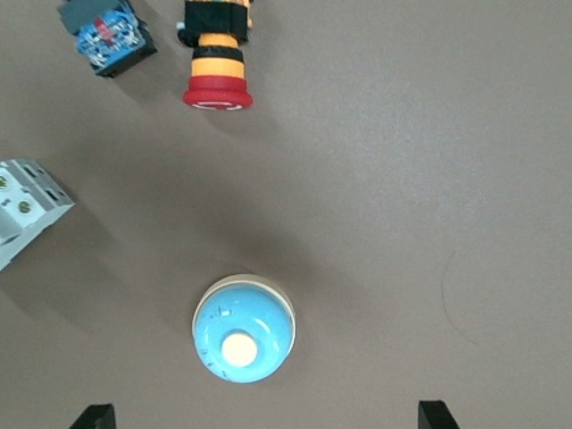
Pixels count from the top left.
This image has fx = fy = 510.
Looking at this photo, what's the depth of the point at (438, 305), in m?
0.325
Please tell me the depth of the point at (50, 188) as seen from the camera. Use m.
0.300
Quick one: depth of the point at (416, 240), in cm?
31.8
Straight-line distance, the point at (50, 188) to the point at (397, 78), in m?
0.213
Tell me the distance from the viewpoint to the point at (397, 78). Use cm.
30.3
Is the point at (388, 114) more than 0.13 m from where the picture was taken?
yes
